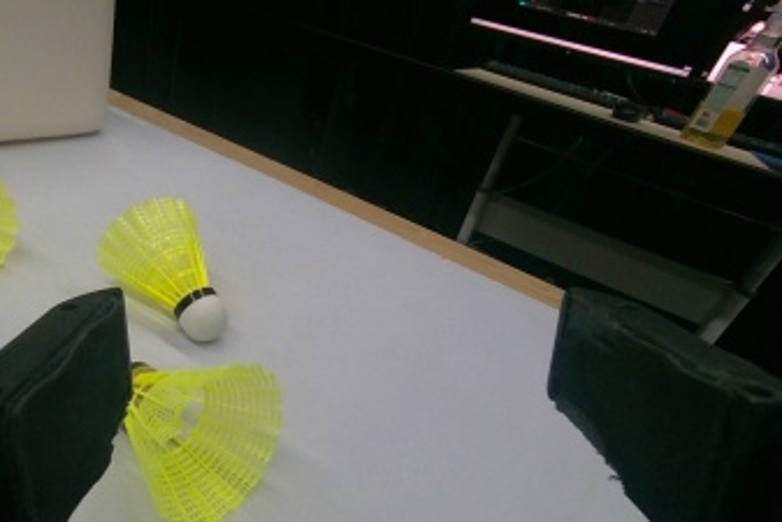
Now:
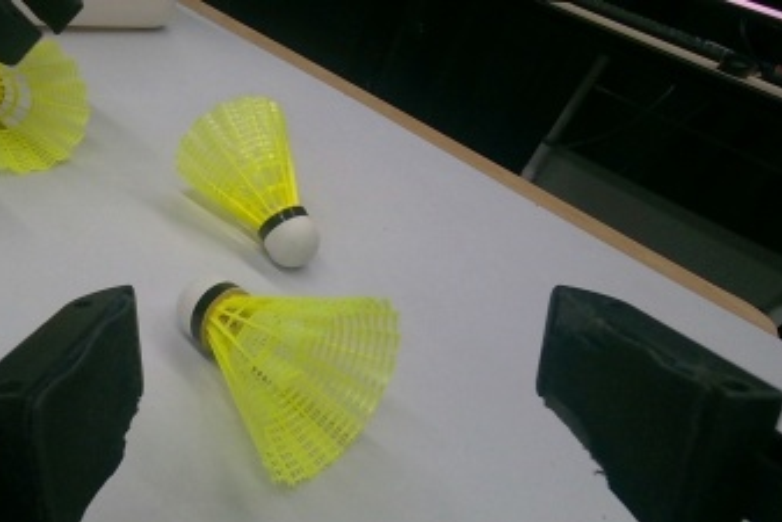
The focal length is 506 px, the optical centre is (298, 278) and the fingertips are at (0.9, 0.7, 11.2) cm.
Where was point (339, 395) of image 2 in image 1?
[240, 450]
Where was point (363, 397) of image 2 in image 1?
[260, 450]
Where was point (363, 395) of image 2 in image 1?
[260, 448]
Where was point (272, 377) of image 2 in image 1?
[180, 440]
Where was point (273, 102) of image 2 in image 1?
[180, 200]
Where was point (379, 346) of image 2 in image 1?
[266, 404]
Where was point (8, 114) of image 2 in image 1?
out of view
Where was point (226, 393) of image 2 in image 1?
[136, 459]
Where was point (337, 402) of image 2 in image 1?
[239, 456]
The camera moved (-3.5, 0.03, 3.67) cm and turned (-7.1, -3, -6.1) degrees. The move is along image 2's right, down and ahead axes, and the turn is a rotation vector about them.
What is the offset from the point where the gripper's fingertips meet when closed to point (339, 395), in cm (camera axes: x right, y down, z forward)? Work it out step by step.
Same point in image 1: (240, 450)
Lens distortion: small
Corrected for the turn = (240, 450) rotated by (7.1, 3, 6.1) degrees = (254, 377)
Parallax in x = 254 - 339 = -85 px
Pixels from centre = 254 - 298 = -44 px
Depth = (focal length * move right - pixels from centre * move ahead) / parallax = (506 * (-3.5) - (-44) * 3.67) / (-85) = (-1771 - (-161.48)) / (-85) = -1609.52 / (-85) = 18.9 cm
Right of the camera = (x - centre x) * depth / focal length = (339 - 298) * 18.9 / 506 = 1.5 cm
Down from the camera = (y - centre y) * depth / focal length = (395 - 278) * 18.9 / 506 = 4.4 cm
Offset = (right, down, depth) - fingertips = (1.5, 4.4, 18.9) - (0.9, 0.7, 11.2) = (0.6, 3.7, 7.7) cm
Between the fingers? no
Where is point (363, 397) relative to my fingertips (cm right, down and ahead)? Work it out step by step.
Same point in image 1: (260, 450)
Lens distortion: small
Corrected for the turn = (260, 450) rotated by (7.1, 3, 6.1) degrees = (273, 379)
Parallax in x = 273 - 363 = -90 px
Pixels from centre = 273 - 298 = -25 px
Depth = (focal length * move right - pixels from centre * move ahead) / parallax = (506 * (-3.5) - (-25) * 3.67) / (-90) = (-1771 - (-91.75)) / (-90) = -1679.25 / (-90) = 18.7 cm
Right of the camera = (x - centre x) * depth / focal length = (363 - 298) * 18.7 / 506 = 2.4 cm
Down from the camera = (y - centre y) * depth / focal length = (397 - 278) * 18.7 / 506 = 4.4 cm
Offset = (right, down, depth) - fingertips = (2.4, 4.4, 18.7) - (0.9, 0.7, 11.2) = (1.5, 3.7, 7.5) cm
Between the fingers? no
